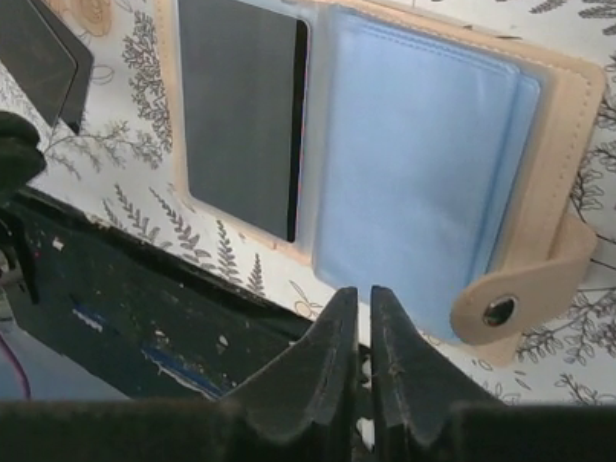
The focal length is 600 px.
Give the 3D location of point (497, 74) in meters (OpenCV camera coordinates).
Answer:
(0.049, -0.040, 0.149)

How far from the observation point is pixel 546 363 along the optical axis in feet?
0.613

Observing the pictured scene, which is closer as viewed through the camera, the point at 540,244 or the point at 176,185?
the point at 540,244

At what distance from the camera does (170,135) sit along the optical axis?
26.5cm

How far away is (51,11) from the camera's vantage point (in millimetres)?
283

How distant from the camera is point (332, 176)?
0.199 meters

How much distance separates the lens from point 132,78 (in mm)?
266

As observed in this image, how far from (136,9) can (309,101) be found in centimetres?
9.7

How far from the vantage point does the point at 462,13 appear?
158mm

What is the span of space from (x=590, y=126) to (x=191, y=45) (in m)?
0.147

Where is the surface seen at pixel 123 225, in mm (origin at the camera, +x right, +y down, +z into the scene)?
(-96, -3, 324)

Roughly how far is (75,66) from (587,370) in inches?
9.97

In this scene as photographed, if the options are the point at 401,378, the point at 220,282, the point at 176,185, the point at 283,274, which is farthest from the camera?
the point at 220,282

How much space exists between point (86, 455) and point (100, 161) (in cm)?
29.7

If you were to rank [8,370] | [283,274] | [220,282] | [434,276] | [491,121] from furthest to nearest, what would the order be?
[8,370] > [220,282] > [283,274] > [434,276] > [491,121]

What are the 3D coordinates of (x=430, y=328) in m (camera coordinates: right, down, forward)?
(0.041, 0.033, 0.199)

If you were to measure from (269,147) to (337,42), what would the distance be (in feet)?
0.178

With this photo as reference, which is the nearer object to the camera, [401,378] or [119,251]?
[401,378]

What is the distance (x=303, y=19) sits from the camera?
184 millimetres

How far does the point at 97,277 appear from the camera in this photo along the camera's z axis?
0.379 m

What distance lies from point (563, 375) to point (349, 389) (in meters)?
0.128

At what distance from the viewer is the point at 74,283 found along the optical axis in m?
0.403

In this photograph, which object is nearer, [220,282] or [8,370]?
[220,282]
